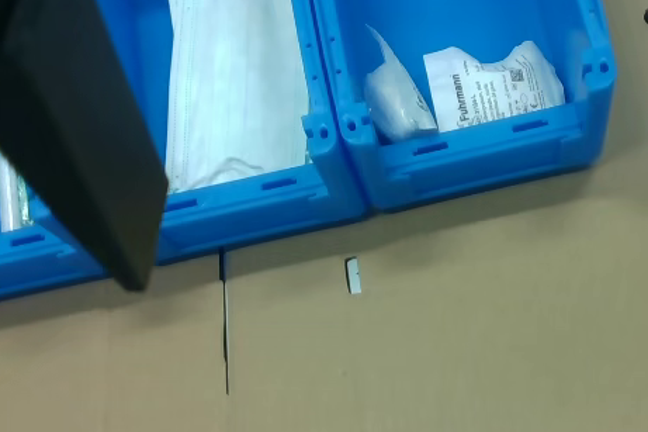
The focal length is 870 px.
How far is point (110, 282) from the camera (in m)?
0.56
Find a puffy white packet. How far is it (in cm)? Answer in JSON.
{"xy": [474, 92], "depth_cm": 53.5}
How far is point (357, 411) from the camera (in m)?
0.49
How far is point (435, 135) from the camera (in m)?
0.51
